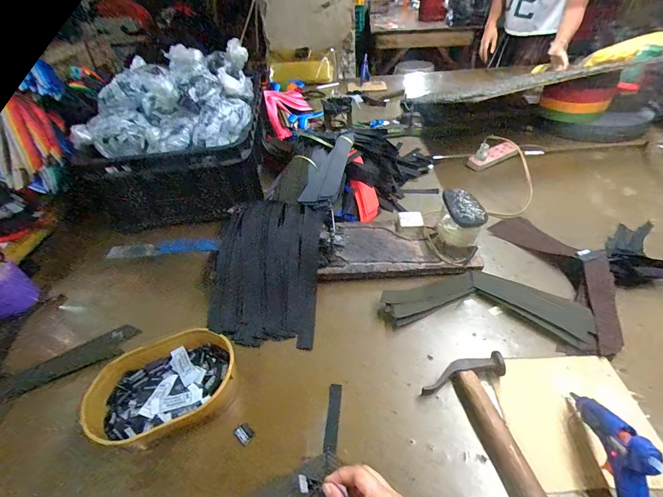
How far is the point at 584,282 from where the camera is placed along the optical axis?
532 mm

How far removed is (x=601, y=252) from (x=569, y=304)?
0.399ft

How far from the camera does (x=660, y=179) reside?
2.637 feet

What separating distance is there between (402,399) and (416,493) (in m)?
0.108

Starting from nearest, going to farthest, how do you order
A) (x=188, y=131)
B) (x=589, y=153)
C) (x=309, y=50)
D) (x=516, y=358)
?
(x=516, y=358), (x=188, y=131), (x=589, y=153), (x=309, y=50)

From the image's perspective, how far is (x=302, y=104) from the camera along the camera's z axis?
1.173 metres

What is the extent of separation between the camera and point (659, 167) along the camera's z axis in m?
0.807

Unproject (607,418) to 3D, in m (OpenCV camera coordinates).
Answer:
(0.303, 0.187, 0.354)

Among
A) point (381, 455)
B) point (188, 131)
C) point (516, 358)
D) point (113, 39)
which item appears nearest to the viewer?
point (381, 455)

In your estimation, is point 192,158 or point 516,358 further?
point 192,158

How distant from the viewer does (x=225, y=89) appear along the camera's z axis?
675 mm

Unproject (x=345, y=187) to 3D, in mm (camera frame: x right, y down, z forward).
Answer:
(32, -142, 749)

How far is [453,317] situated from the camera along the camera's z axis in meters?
0.532

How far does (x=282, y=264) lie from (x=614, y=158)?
913mm

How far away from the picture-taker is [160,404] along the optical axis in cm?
44.4

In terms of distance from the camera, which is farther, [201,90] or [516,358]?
[201,90]

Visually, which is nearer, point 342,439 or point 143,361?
point 342,439

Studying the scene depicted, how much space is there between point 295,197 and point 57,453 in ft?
1.932

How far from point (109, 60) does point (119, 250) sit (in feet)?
2.764

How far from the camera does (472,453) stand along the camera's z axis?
0.396m

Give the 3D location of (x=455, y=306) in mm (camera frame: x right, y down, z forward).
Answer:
(211, 99, 546)

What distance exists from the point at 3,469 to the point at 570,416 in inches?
30.72

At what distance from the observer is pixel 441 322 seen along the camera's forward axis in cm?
52.5
